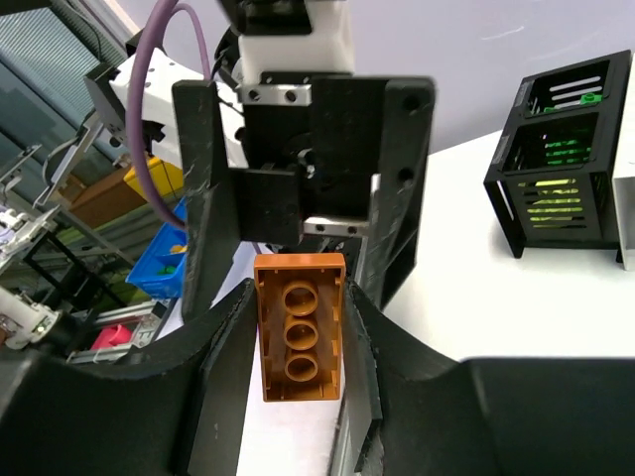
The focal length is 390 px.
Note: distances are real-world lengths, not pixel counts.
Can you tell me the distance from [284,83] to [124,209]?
4430 millimetres

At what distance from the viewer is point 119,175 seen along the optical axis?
410.2cm

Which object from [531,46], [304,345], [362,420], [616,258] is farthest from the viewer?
[531,46]

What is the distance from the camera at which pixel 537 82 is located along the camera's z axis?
46.8 centimetres

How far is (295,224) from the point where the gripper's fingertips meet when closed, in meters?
0.089

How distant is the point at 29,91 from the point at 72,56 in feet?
1.856

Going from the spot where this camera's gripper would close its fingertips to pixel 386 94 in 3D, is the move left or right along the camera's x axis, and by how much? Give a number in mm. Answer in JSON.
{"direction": "right", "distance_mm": 37}

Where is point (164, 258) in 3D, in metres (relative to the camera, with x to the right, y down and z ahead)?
(-0.370, 0.035, 0.933)

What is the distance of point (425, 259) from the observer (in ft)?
1.820

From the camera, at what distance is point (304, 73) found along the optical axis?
0.202 metres

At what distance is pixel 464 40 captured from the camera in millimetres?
597

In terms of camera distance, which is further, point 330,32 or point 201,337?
point 330,32

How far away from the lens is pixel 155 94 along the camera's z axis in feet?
1.245

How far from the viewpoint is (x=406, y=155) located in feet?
0.583

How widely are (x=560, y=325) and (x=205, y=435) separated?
1.373 feet

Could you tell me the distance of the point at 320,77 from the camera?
0.188 meters

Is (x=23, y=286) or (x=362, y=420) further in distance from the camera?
(x=23, y=286)

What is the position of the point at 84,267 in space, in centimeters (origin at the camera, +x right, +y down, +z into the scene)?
(-157.4, 15.8, 260.3)

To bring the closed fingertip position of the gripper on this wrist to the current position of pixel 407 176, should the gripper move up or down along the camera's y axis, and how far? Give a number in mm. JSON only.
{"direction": "up", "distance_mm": 48}

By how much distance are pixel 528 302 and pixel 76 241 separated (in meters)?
3.556

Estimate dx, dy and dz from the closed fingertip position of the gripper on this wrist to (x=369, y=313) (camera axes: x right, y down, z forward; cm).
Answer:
(2.0, 0.3, -4.3)

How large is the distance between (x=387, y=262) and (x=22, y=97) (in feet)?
13.859

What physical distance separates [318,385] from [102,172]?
4858mm

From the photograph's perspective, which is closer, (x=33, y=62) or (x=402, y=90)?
(x=402, y=90)

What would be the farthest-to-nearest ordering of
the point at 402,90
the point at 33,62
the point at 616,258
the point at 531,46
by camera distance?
the point at 33,62, the point at 531,46, the point at 616,258, the point at 402,90

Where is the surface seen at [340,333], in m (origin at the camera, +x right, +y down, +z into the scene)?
(0.009, 0.034, 0.149)

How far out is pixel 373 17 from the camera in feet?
1.981
